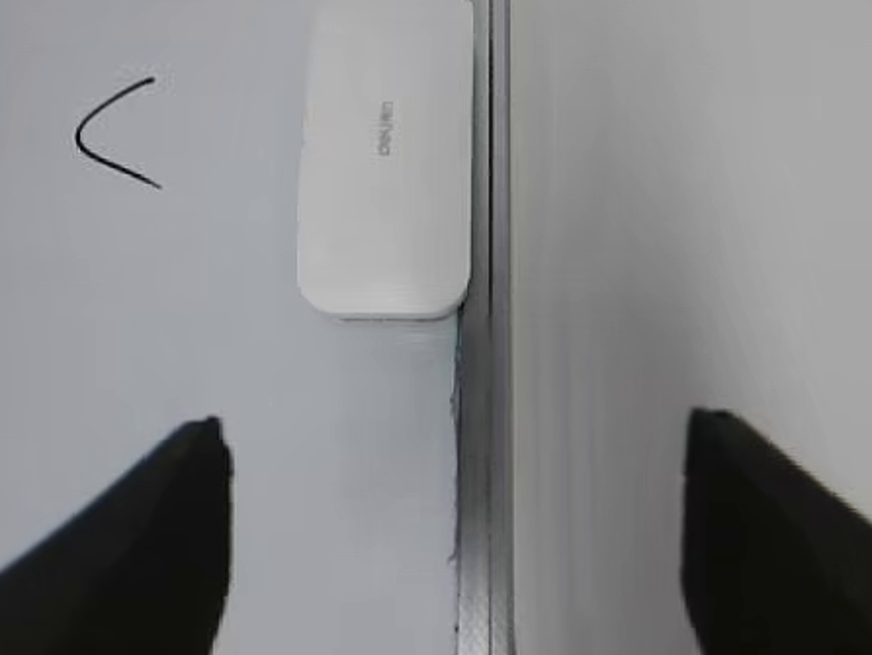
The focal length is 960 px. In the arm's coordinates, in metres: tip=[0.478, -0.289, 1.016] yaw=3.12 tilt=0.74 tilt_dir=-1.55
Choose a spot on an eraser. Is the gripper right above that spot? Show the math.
Eraser: pixel (390, 161)
Going straight down, the gripper lands at: (465, 544)
Gap right in the picture ≈ -0.026 m
Gap up in the picture ≈ 0.136 m
Picture right, in the arm's axes = (cos(yaw), sin(yaw)) = (cos(3.12), sin(3.12)) = (-1.000, 0.022)
Picture up, in the arm's axes = (-sin(yaw), cos(yaw)) = (-0.022, -1.000)
Move = gap right · picture right + gap up · picture up = -0.026 · (-1.000, 0.022) + 0.136 · (-0.022, -1.000) = (0.023, -0.137) m
Goal = tip + move = (0.478, -0.289) + (0.023, -0.137) = (0.501, -0.426) m
Length of the move = √(0.023² + (-0.137)²) = 0.139 m
Lined up (within 0.02 m)? 0.139 ≥ 0.02, so no
